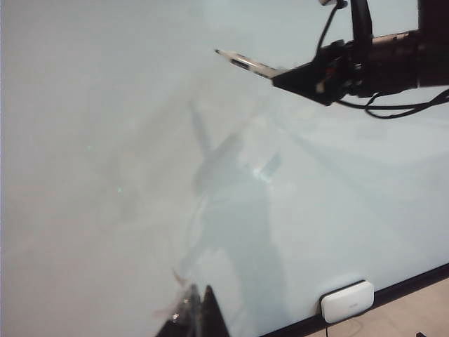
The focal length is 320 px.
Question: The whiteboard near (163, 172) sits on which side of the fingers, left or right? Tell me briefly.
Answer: Going by the photo, left.

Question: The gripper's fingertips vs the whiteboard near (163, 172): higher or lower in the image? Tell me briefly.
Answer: In the image, the gripper's fingertips appear lower than the whiteboard near (163, 172).

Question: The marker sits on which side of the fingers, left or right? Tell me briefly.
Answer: Going by the photo, right.

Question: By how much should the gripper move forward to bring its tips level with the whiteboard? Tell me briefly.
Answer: Still 386 mm.

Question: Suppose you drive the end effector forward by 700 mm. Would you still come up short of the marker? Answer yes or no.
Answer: no

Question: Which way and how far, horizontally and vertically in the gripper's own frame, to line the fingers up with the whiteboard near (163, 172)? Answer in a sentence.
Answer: The gripper should go 104 mm to the left and 176 mm down.

